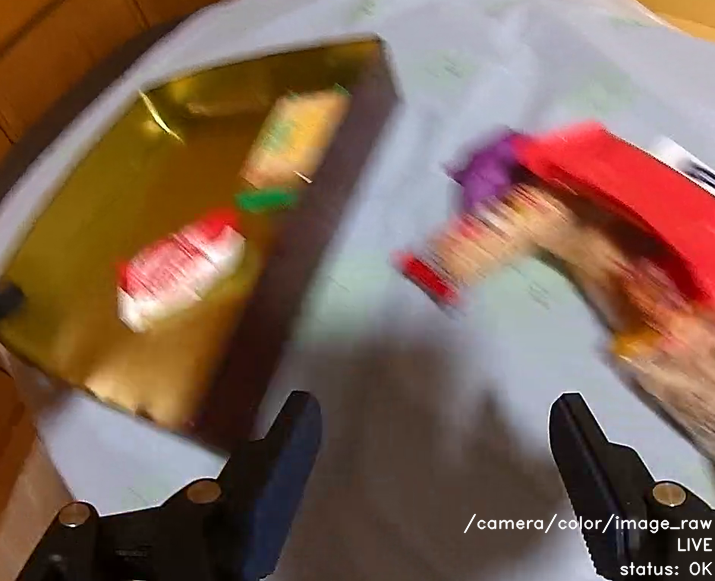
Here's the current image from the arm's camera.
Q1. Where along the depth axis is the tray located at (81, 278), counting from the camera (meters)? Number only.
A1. 0.338

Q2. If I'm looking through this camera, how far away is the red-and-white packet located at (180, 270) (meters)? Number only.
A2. 0.269

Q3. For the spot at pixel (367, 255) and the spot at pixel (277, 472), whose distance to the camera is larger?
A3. spot at pixel (367, 255)

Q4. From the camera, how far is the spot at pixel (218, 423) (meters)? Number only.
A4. 0.181

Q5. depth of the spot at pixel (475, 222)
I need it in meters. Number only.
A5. 0.205

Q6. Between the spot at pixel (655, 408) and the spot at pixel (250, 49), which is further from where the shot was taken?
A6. spot at pixel (250, 49)

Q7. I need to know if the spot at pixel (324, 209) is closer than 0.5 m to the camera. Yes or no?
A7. Yes.

